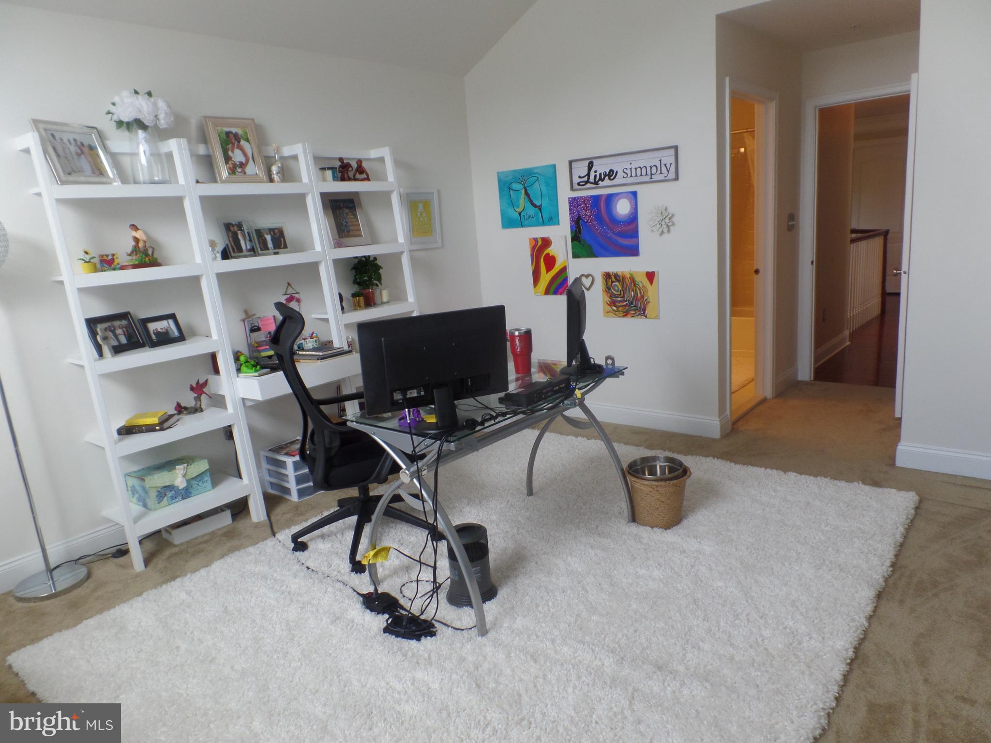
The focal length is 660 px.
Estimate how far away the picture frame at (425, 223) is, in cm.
458.5
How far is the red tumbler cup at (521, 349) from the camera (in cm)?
298.2
